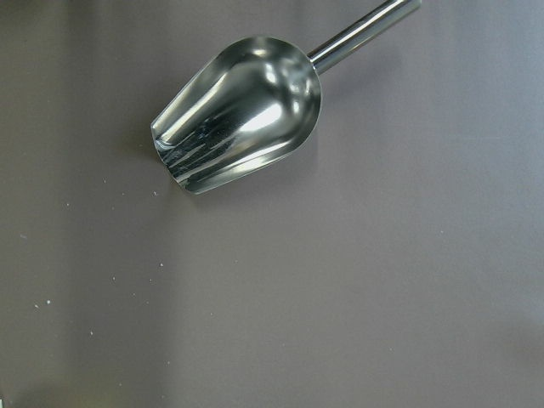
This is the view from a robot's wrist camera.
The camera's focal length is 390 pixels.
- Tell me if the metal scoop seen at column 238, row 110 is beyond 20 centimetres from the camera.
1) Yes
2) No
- 1)
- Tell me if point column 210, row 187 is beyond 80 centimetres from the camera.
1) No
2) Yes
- 1)
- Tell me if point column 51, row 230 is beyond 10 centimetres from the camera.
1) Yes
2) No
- 1)
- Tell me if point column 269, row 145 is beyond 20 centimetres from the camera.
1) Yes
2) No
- 1)
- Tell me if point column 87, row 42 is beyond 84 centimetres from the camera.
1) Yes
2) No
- 2)
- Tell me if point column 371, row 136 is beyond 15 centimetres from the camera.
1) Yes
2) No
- 1)
